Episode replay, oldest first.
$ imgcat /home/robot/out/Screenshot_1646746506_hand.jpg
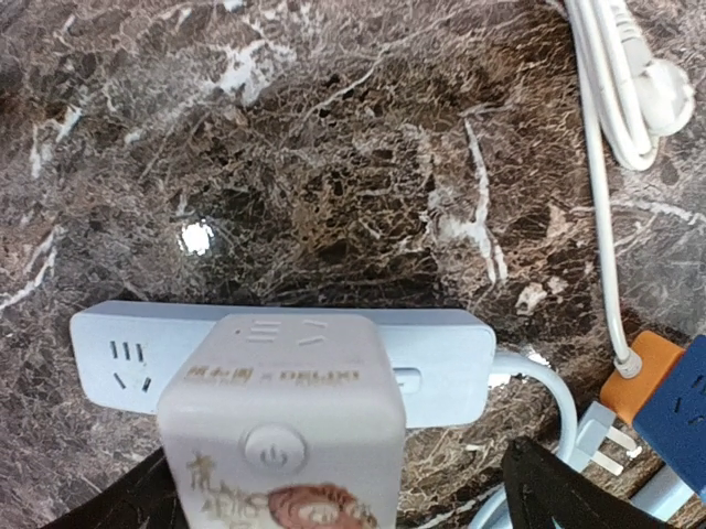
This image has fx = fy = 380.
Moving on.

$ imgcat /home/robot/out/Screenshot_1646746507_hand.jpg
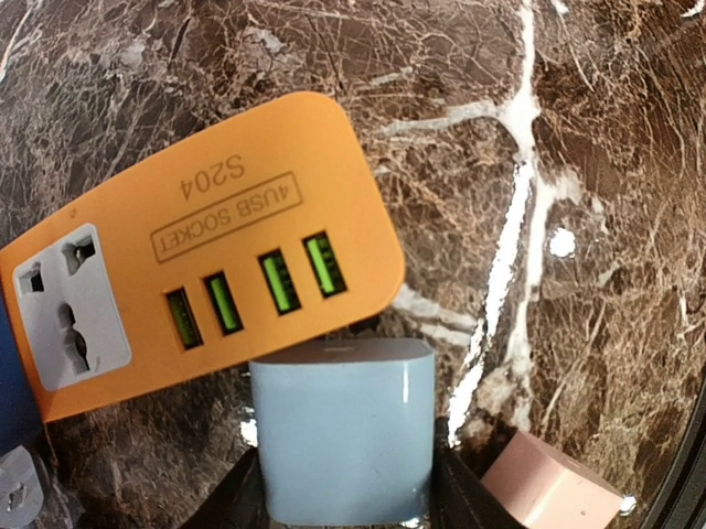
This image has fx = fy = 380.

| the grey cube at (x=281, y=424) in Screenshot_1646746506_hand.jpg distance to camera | 7.2 centimeters |
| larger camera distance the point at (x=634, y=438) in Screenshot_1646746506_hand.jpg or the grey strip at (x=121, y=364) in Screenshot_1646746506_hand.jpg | the point at (x=634, y=438) in Screenshot_1646746506_hand.jpg |
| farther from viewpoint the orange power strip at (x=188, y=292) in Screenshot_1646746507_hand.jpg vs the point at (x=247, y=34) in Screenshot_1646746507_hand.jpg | the point at (x=247, y=34) in Screenshot_1646746507_hand.jpg |
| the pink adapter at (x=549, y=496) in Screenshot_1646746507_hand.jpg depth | 7.4 centimeters |
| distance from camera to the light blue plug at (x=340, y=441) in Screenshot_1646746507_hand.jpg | 7.3 centimeters |
